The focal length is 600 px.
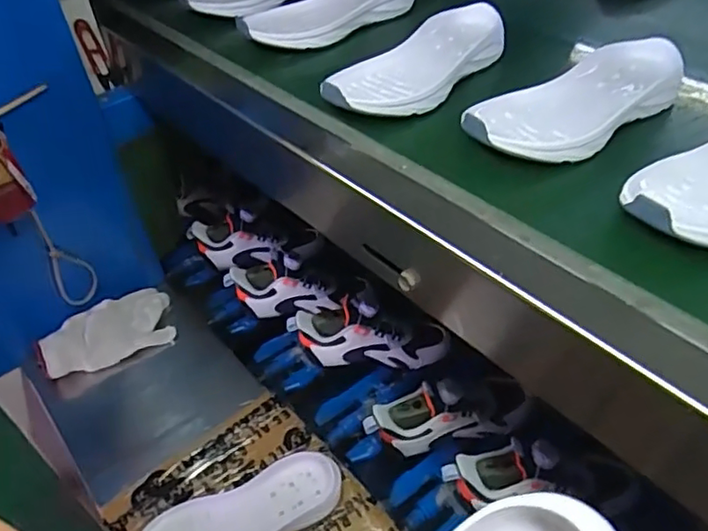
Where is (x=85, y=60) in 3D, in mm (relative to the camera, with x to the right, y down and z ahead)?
(-331, -253, 727)

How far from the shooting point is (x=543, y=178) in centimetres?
46.6

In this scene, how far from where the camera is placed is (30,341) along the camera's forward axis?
2.605ft

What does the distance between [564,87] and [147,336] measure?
24.43 inches

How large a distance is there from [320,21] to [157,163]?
14.05 inches

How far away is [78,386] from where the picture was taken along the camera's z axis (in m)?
0.815

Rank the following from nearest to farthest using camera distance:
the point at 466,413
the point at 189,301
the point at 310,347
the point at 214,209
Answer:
the point at 466,413
the point at 310,347
the point at 189,301
the point at 214,209

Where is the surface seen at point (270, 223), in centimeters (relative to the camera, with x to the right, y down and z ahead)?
(-13.2, -6.6, 94.6)

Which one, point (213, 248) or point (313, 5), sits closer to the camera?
point (313, 5)

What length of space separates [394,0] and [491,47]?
0.504 feet

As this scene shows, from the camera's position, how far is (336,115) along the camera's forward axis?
524mm

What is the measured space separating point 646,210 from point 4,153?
23.49 inches

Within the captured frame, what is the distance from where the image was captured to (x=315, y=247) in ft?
3.135

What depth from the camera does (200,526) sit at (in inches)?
25.07

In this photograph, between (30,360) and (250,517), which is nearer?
(250,517)

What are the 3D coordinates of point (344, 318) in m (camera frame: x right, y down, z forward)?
(-0.013, 0.070, 0.790)

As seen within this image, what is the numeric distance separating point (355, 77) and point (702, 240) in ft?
1.035

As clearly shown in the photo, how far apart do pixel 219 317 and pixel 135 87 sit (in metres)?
0.355

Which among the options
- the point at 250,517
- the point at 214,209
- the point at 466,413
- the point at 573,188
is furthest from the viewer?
the point at 214,209

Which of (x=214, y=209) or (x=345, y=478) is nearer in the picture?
(x=345, y=478)

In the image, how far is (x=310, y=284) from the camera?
0.865 meters

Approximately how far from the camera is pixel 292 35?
0.620 metres

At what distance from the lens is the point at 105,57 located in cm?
72.8
